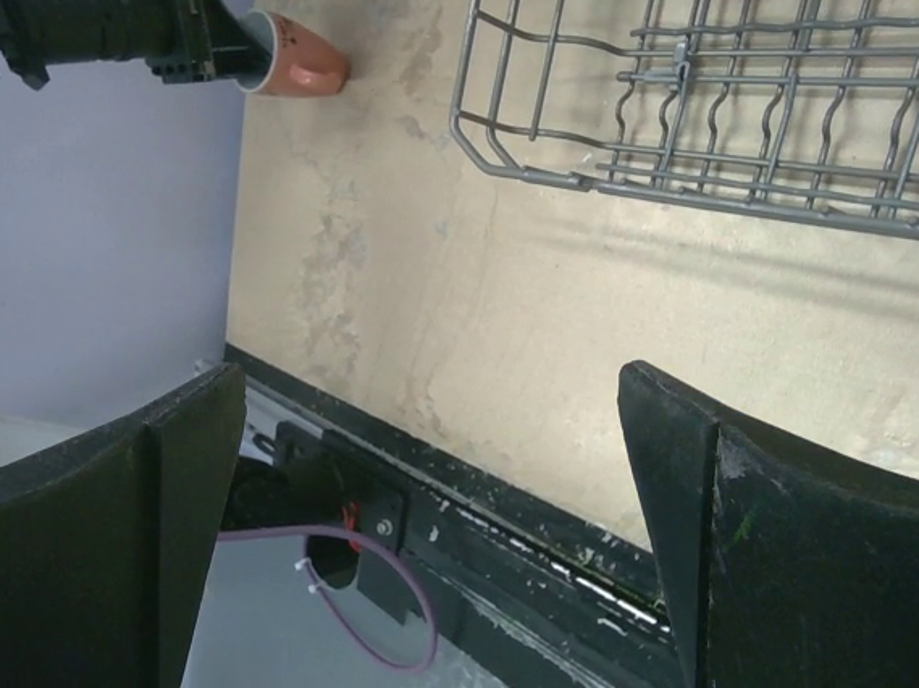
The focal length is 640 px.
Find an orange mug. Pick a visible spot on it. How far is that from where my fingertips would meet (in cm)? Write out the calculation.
Where the fingertips would meet: at (430, 376), depth: about 15.0 cm
Orange mug: at (307, 67), depth: about 55.0 cm
Ahead = object depth - fingertip depth = 55.0 - 15.0 = 40.0 cm
Right of the fingertips: about -11.0 cm
Down from the fingertips: about -22.6 cm
Distance = sqrt(ahead^2 + right^2 + down^2) = sqrt(40.0^2 + (-11.0)^2 + (-22.6)^2) = 47.2 cm
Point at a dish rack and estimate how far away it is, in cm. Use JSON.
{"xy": [829, 81], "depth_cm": 31.8}
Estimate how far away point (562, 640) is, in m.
0.44
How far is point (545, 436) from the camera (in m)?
0.45
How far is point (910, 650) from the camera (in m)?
0.06
